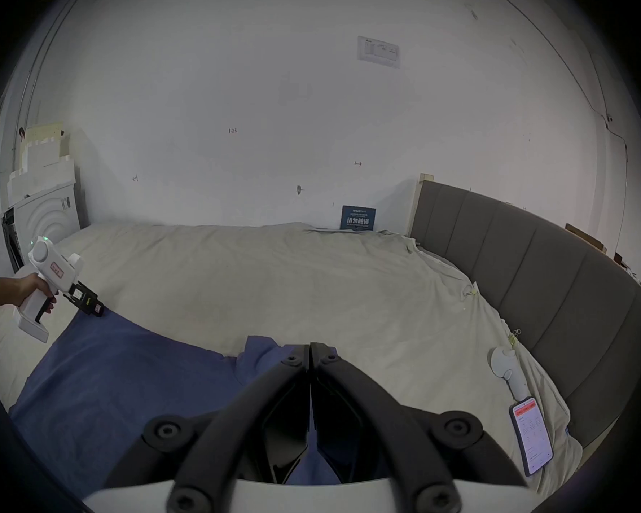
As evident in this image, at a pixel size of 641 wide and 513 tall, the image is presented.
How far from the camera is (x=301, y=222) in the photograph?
1020 mm

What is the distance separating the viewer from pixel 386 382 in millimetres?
285

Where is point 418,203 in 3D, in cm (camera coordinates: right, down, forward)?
(47.7, -25.5, 90.4)

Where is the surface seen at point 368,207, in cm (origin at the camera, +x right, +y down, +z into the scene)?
(24.8, -24.9, 102.0)

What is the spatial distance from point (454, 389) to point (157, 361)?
51.8 centimetres

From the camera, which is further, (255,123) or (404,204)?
(404,204)

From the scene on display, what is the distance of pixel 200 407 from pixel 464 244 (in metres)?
0.796

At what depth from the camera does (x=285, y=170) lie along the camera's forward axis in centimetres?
91.2

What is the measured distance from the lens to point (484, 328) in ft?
1.224

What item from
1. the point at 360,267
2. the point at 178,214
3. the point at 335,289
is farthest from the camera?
the point at 178,214

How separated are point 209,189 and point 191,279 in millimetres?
621

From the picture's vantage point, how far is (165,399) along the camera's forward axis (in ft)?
0.640

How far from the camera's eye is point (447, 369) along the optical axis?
29.6 cm

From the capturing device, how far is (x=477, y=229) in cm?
52.5

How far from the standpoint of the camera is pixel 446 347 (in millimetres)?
342

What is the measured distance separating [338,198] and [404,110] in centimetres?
58.4

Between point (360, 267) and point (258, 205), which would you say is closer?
point (360, 267)

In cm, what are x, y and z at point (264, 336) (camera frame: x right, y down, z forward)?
(-9.4, 13.7, 32.4)

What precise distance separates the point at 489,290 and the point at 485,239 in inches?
5.94

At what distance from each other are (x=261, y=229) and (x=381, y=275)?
0.567m

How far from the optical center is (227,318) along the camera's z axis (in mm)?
380

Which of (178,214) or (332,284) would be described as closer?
(332,284)

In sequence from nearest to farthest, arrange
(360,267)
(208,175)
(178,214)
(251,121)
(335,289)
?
(335,289)
(360,267)
(251,121)
(208,175)
(178,214)
